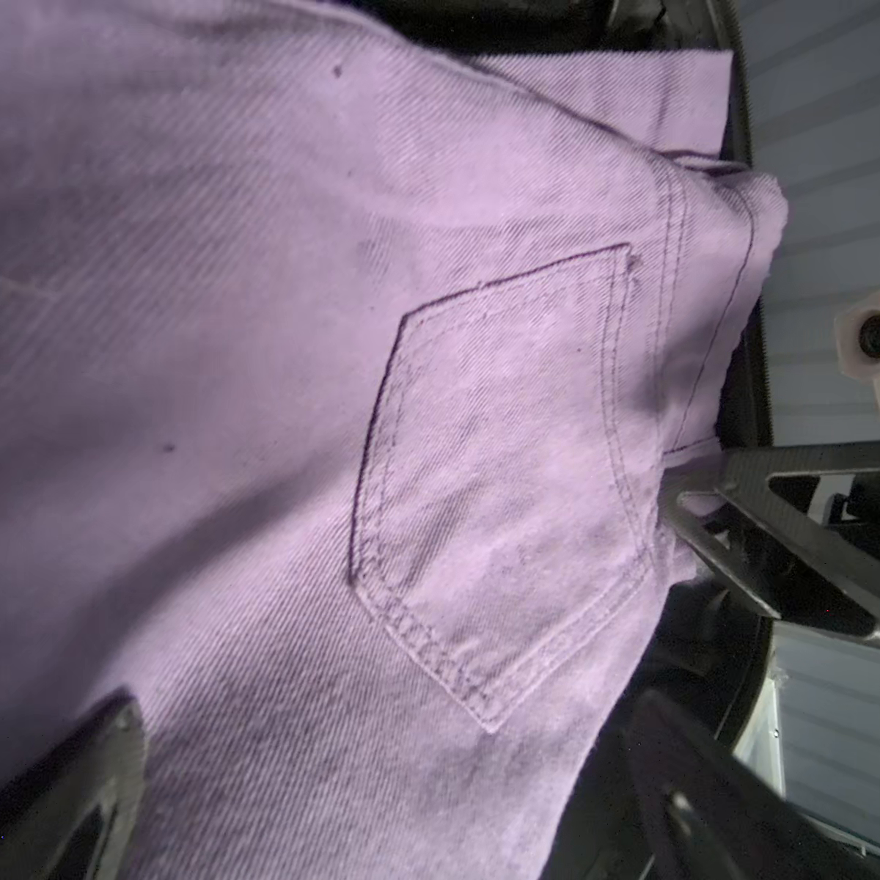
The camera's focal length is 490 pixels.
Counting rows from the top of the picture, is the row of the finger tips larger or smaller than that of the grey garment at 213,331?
larger
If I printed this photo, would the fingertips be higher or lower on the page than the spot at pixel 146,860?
higher
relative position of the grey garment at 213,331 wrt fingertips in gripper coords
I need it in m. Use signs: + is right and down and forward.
(-0.031, -0.063, +0.030)
